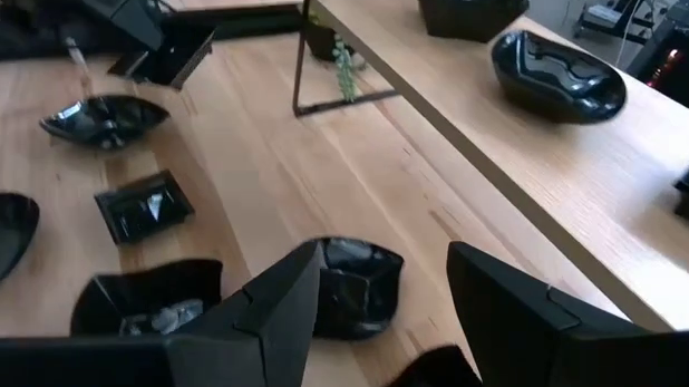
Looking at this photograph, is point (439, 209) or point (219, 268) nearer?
point (219, 268)

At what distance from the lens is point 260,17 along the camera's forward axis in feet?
1.917

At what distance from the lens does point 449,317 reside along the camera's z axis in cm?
28.5

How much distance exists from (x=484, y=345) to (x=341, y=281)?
0.631ft

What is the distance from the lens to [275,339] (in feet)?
0.215

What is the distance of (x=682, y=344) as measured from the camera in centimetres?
3.7

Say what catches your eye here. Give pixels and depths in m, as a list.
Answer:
- wavy-rimmed plate [359, 284]: 0.270 m

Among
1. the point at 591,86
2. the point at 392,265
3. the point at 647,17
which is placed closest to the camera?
the point at 591,86

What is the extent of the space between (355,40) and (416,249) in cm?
18.5

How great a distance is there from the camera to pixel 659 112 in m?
0.252

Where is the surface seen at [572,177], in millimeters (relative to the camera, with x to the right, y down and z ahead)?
(123, -8, 189)

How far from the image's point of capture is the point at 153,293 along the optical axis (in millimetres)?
250

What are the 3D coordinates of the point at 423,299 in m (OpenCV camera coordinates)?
(0.064, 0.087, 0.293)

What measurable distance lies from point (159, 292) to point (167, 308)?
13mm

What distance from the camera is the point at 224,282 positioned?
0.285 meters

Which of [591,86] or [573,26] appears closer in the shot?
[591,86]

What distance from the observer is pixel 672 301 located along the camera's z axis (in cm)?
14.2

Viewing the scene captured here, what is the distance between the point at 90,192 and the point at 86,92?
0.572 feet
